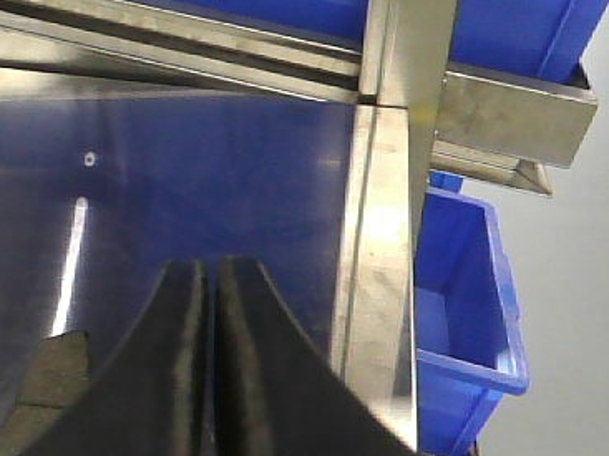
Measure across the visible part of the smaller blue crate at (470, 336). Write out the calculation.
True size ≈ 37.3 cm
Edge pixels: (467, 198), (474, 442)
Size in the image = √((474 − 467)² + (442 − 198)²) = 244 px
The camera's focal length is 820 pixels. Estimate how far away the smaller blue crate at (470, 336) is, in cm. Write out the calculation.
Depth = focal length × true size / size in the image = 820 × 37.3 / 244 = 125.4 cm
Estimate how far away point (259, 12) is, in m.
0.742
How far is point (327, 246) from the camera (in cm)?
51.1
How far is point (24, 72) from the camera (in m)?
0.696
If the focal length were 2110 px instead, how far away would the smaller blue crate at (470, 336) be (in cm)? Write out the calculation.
Depth = focal length × true size / size in the image = 2110 × 37.3 / 244 = 322.6 cm
